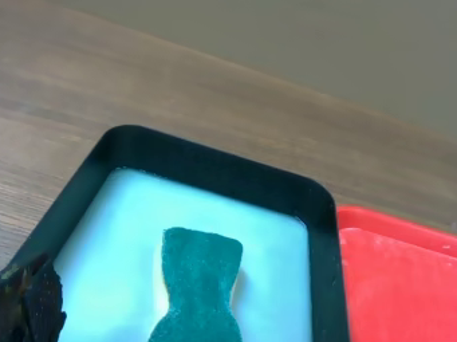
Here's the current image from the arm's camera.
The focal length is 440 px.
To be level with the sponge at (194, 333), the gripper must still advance 8.7 centimetres.
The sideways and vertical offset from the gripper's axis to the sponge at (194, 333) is 4.3 centimetres left and 13.0 centimetres down.
